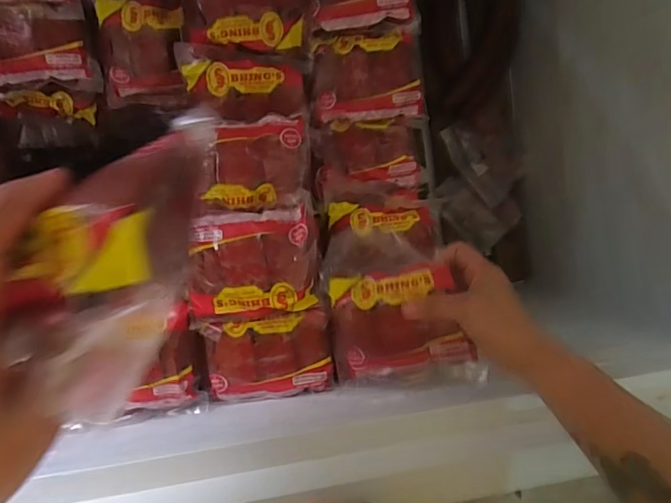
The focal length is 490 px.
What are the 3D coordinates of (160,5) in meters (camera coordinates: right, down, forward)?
(-0.198, -0.279, 0.549)

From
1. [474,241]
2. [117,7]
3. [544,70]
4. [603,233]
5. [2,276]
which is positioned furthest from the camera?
[474,241]

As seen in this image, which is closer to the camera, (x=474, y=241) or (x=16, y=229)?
(x=16, y=229)

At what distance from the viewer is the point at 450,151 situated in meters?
0.795

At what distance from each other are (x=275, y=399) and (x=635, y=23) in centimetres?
59.2

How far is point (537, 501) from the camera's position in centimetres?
144.6

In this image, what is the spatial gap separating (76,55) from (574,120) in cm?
64.9

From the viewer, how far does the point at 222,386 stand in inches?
18.61

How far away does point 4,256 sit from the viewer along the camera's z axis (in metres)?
0.176

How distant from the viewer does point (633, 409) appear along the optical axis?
0.345m

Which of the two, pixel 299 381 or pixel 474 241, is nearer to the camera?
pixel 299 381

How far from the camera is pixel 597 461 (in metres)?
0.356

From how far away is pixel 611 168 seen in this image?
63.9 cm

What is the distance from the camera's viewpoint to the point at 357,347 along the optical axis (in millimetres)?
458

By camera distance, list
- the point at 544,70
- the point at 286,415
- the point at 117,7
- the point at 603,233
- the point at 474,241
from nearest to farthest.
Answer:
the point at 286,415, the point at 117,7, the point at 603,233, the point at 544,70, the point at 474,241

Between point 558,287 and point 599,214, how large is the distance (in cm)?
15.5

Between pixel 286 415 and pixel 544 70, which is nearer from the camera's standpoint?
pixel 286 415

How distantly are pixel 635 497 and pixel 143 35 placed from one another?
62.3 cm

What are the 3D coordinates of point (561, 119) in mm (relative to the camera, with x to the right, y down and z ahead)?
(338, -197, 726)

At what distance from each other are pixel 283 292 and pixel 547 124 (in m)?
0.546

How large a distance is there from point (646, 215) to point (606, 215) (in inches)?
2.67

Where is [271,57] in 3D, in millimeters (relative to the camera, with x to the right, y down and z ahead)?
(-69, -209, 523)

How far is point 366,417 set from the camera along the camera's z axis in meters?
0.454
